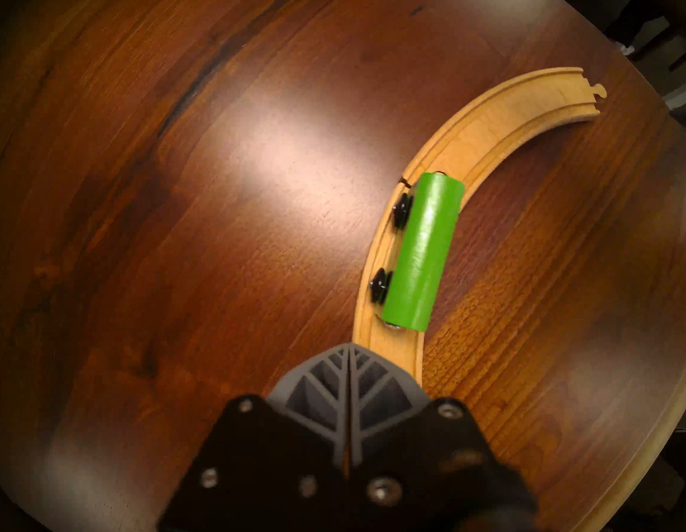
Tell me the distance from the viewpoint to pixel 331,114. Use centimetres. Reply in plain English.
I'd estimate 17.5 centimetres.

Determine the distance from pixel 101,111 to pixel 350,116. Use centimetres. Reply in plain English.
17.9 centimetres

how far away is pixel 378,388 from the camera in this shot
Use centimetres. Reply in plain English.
8.8 centimetres from the camera.

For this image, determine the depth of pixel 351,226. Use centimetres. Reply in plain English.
17.2 centimetres or so.

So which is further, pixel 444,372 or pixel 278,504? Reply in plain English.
Pixel 444,372, it's more distant.

